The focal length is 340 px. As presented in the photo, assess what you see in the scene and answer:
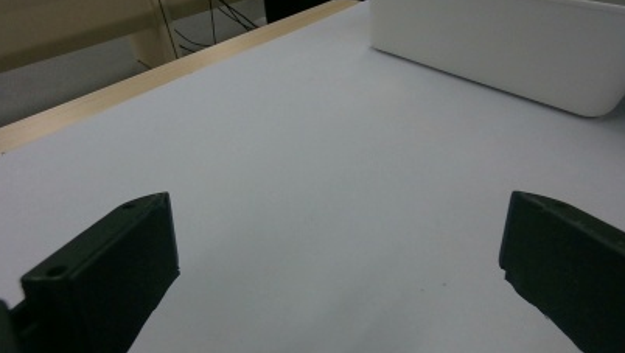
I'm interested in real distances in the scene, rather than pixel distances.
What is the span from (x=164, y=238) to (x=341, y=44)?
436 mm

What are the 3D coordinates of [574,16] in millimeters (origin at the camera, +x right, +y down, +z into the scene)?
(211, -129, 271)

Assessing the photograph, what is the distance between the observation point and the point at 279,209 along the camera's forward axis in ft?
0.811

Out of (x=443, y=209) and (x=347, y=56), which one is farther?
(x=347, y=56)

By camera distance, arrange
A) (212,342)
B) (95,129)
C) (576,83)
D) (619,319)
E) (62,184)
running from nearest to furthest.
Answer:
(619,319)
(212,342)
(62,184)
(576,83)
(95,129)

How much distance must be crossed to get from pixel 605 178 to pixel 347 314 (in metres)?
0.232

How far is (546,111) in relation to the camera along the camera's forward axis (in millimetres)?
325

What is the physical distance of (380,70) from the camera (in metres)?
0.400

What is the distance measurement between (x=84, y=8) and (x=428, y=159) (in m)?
1.581

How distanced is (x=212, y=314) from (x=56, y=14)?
157.7cm

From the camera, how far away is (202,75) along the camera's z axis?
405mm

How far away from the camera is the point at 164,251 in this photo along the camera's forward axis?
3.15 inches

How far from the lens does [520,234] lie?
89 mm

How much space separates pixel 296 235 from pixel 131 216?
16.3 cm

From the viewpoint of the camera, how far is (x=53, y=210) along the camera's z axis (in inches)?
9.78

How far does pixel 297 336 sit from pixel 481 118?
263 millimetres

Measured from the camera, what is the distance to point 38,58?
4.248ft

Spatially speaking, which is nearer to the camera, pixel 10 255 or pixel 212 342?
pixel 212 342

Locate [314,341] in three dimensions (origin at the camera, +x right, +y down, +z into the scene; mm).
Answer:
(1, 88, 179)

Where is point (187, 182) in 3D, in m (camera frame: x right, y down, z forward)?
(-0.100, 0.005, 0.269)

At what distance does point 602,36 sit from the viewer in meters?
0.266

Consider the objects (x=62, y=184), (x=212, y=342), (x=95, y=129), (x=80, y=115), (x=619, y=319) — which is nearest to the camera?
(x=619, y=319)

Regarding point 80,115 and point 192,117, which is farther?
point 80,115
